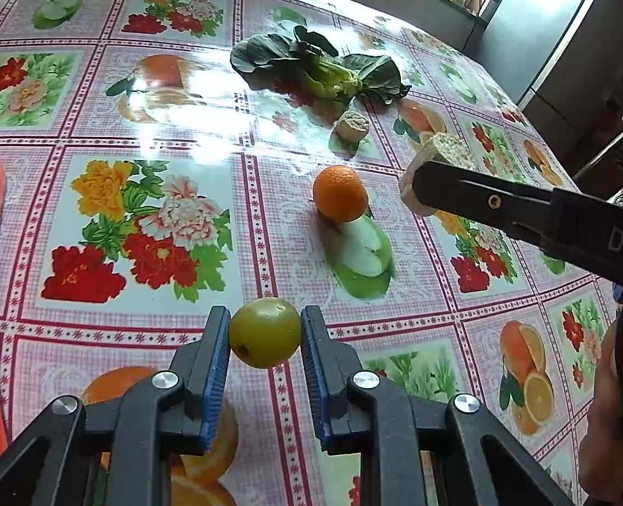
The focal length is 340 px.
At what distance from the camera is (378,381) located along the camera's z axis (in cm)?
8.3

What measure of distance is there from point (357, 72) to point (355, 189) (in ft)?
0.612

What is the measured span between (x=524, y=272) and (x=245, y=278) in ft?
0.824

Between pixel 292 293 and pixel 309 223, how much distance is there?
4.8cm

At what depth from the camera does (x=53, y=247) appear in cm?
12.8

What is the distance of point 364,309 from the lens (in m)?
0.180

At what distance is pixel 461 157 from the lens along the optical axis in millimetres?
137

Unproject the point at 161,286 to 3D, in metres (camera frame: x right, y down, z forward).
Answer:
(-0.068, 0.016, 0.143)

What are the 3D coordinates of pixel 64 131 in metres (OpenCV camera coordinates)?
(-0.155, -0.076, 0.163)

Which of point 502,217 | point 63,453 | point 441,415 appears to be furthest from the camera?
point 502,217

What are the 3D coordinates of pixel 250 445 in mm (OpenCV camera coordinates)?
(-22, 80, 123)

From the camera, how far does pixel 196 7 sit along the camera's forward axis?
0.255 meters

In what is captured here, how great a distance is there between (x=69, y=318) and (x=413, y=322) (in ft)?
0.586

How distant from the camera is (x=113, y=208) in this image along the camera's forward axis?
0.153m

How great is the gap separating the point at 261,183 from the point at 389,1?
5.092 ft

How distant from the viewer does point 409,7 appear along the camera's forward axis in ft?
4.089

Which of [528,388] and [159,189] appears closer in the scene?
[159,189]

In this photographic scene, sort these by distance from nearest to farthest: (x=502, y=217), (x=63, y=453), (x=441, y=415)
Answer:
(x=63, y=453) → (x=441, y=415) → (x=502, y=217)

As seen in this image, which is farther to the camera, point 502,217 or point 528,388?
point 528,388

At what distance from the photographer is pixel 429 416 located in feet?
0.246

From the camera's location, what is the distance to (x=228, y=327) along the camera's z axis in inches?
4.41

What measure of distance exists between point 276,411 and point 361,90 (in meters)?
0.273

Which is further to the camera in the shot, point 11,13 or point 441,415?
point 11,13
